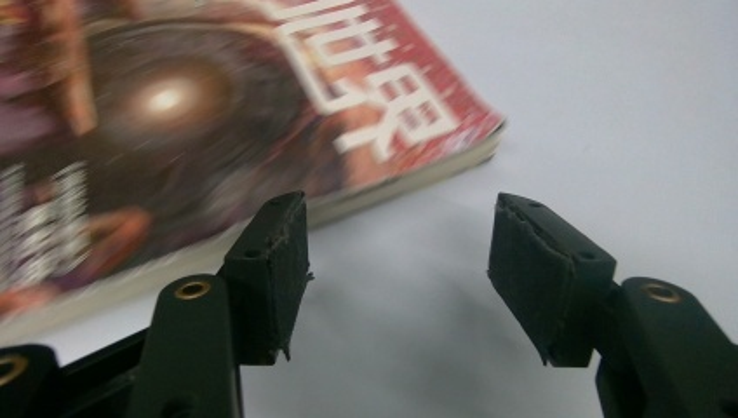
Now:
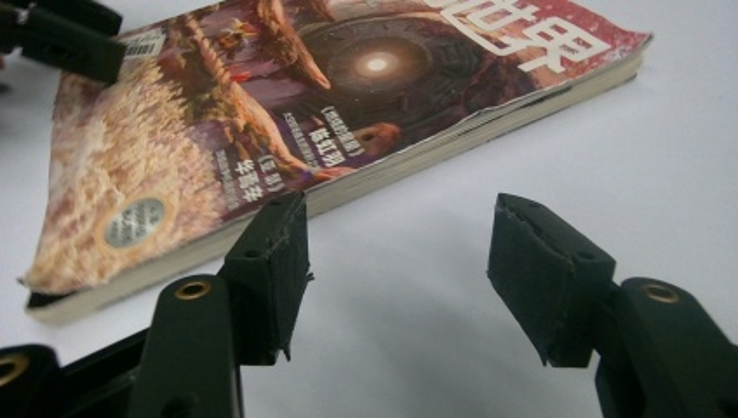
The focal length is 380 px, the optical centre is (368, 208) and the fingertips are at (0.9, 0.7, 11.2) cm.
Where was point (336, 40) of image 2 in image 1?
[127, 55]
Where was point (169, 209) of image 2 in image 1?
out of view
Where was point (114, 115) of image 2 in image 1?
out of view
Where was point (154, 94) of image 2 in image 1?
out of view
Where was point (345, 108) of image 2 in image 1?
[95, 171]
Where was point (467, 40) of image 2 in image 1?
[291, 78]
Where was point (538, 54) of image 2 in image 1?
[371, 121]
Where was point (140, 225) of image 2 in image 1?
out of view
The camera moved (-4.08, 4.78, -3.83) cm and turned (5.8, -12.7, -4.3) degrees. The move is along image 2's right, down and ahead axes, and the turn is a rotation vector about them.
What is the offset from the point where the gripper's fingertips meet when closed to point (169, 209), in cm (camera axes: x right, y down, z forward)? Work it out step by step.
Match in image 1: out of view, so can't triangulate
Depth ≈ 14.6 cm
Right of the camera = (x − centre x) × depth / focal length = (169 − 368) × 14.6 / 380 = -7.6 cm
Down from the camera = (y − centre y) × depth / focal length = (209 − 208) × 14.6 / 380 = 0.0 cm
From the fingertips = (right, down, depth) − fingertips = (-7.6, 0.0, 14.6) − (0.9, 0.7, 11.2) = (-8.5, -0.7, 3.4) cm
Is that point where the fingertips would close? no
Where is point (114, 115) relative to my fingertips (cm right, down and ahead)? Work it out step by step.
Match in image 1: out of view, so can't triangulate
Depth ≈ 18.4 cm
Right of the camera ≈ -12.5 cm
Down from the camera ≈ -4.6 cm
From the fingertips = (right, down, depth) − fingertips = (-12.5, -4.6, 18.4) − (0.9, 0.7, 11.2) = (-13.4, -5.3, 7.2) cm
Is that point where the fingertips would close? no
